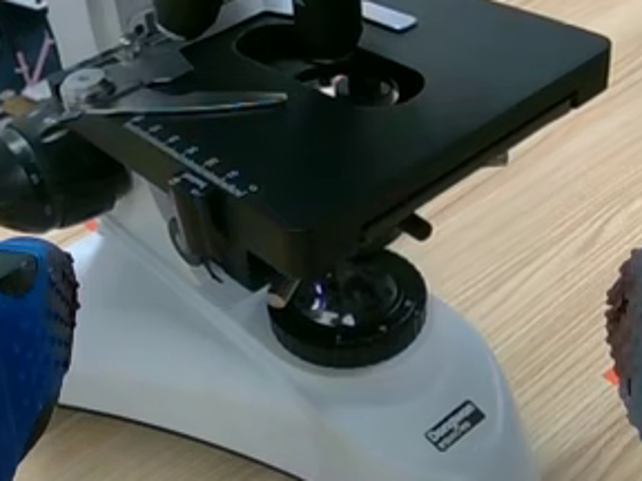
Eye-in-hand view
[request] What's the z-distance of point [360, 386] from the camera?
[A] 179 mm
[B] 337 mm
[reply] B
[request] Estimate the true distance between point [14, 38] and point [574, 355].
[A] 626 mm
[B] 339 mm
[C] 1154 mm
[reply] C
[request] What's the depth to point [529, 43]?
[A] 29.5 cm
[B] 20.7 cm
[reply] A
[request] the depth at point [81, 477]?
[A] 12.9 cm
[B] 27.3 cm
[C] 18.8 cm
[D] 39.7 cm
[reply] D
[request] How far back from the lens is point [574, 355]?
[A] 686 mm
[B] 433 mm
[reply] B
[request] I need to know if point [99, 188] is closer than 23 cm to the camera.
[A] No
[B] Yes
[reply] A
